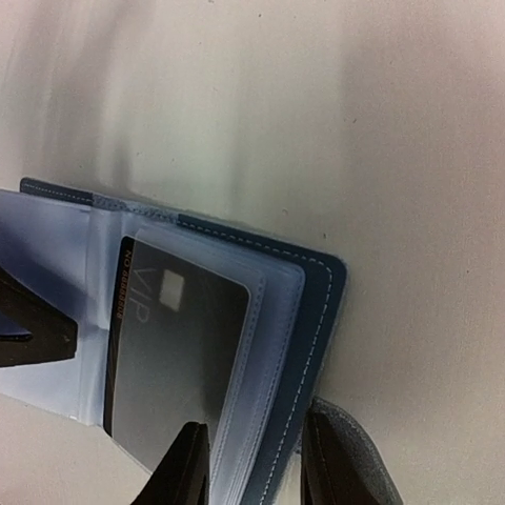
- Gripper needs to face the grey credit card at (177,347). What's the shift across and up/down? No need to be exact.
- Left by 0.02 metres, then up by 0.01 metres
- gripper pushed 0.01 metres where it points... still short of the grey credit card at (177,347)?
- Yes
